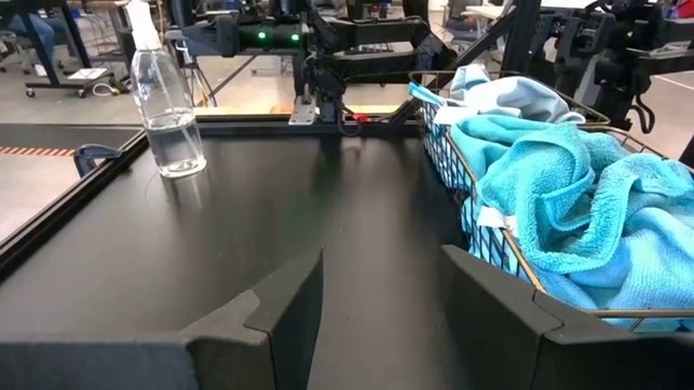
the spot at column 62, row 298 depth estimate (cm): 36.4
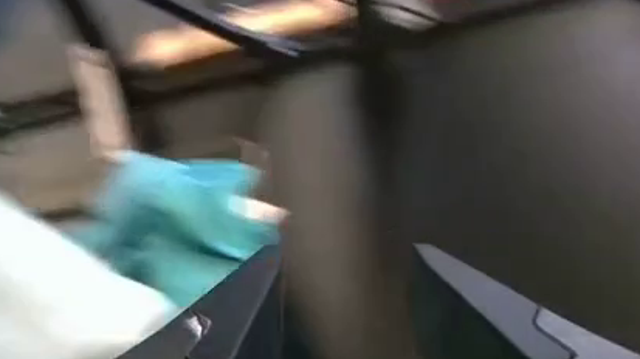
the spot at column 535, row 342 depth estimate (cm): 6.5
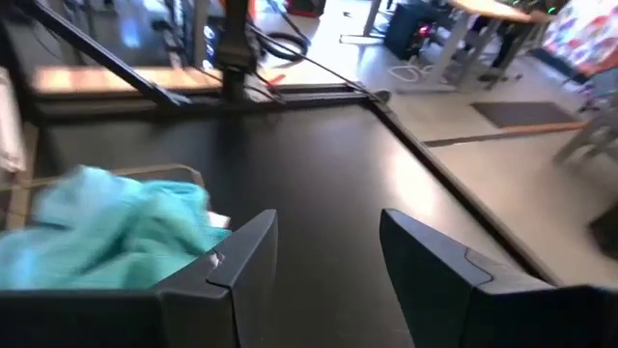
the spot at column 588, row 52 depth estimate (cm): 394.1
